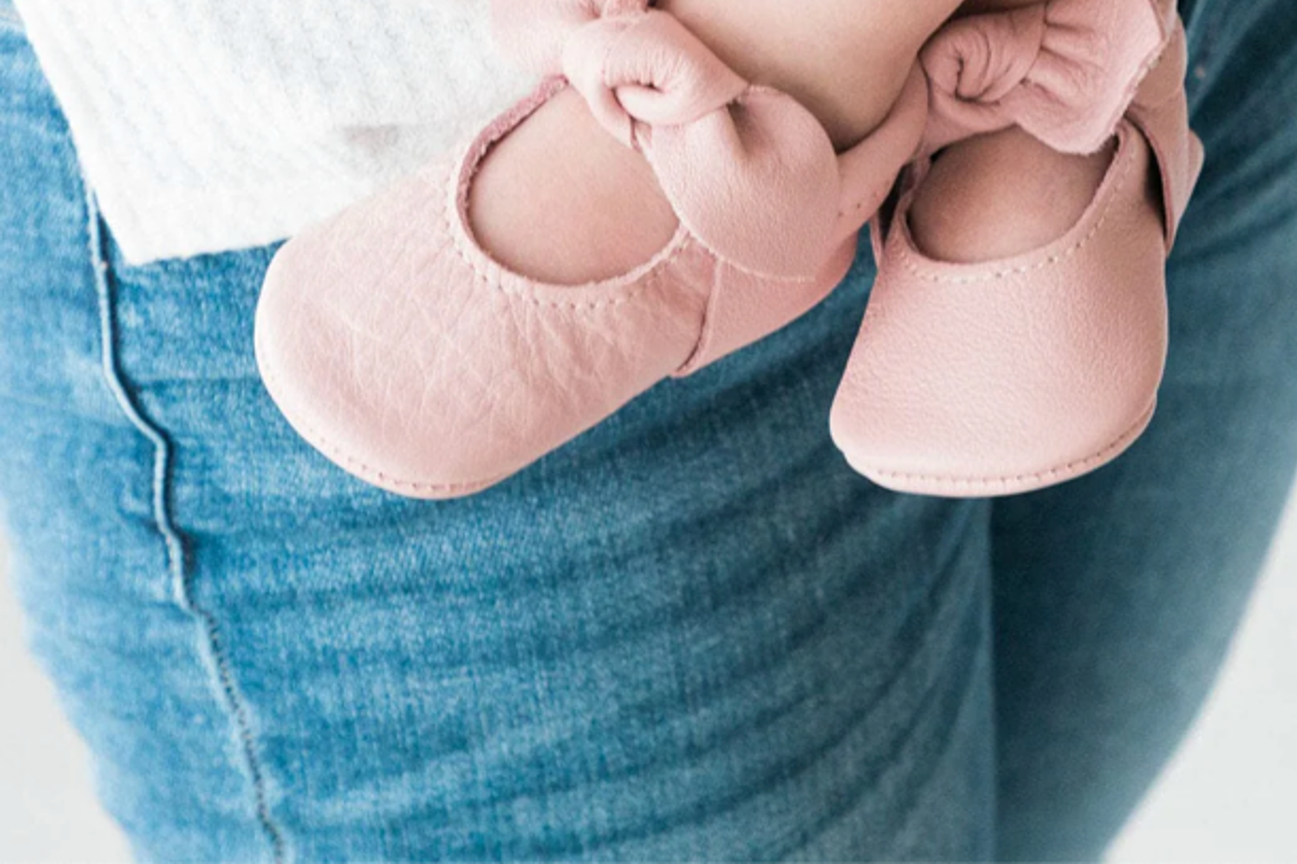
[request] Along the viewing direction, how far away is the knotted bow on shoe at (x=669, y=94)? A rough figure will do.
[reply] 45 centimetres
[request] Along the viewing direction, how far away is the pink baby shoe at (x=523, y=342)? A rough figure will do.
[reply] 46 centimetres
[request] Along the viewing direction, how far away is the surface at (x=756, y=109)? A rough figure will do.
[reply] 46 centimetres
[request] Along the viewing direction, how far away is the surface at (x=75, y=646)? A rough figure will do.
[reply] 59 centimetres
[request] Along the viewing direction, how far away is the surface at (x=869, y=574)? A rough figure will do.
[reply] 60 centimetres
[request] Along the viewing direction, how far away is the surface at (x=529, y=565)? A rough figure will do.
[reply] 55 centimetres
